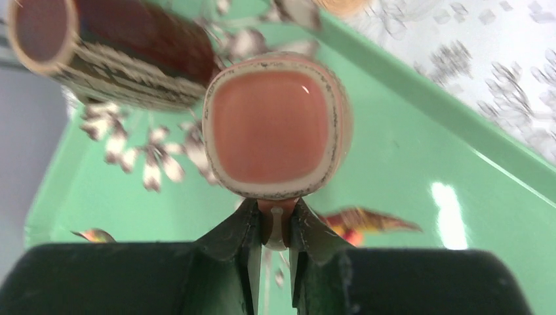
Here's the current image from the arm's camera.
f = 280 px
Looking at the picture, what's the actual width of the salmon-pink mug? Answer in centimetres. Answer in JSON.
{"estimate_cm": 4.7}

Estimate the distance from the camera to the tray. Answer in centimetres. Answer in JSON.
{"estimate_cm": 15.8}

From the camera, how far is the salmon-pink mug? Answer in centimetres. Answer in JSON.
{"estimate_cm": 8.5}

